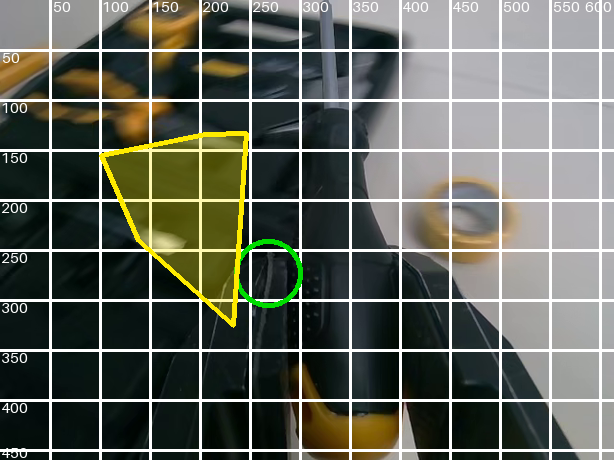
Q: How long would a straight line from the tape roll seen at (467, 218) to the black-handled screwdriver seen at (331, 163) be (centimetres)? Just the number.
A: 13.9
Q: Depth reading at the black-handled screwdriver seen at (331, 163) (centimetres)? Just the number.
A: 10.7
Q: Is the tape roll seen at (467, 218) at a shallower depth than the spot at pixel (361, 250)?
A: nope
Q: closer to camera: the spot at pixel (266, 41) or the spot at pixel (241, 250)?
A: spot at pixel (241, 250)
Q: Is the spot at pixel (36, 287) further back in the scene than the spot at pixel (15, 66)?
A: nope
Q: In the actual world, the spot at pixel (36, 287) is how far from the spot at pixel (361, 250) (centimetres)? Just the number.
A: 18.2
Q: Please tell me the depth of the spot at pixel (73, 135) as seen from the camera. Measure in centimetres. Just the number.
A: 23.1
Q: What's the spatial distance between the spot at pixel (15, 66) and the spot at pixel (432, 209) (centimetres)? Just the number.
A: 35.6
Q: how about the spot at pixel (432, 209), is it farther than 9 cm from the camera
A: yep
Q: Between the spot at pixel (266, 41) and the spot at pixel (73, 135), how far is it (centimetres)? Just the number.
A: 15.0
